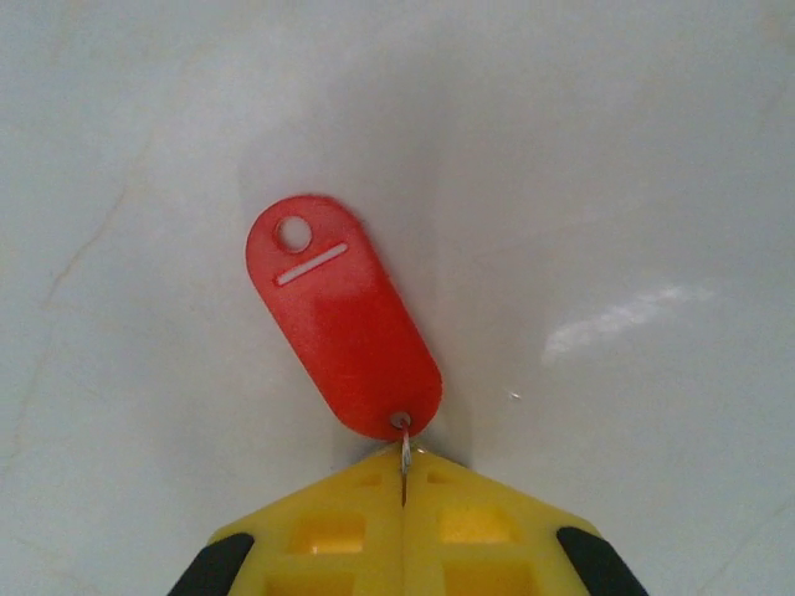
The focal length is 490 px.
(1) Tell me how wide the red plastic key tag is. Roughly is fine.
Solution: 0.02 m
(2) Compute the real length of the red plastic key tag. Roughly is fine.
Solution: 0.05 m
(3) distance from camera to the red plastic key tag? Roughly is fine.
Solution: 0.09 m
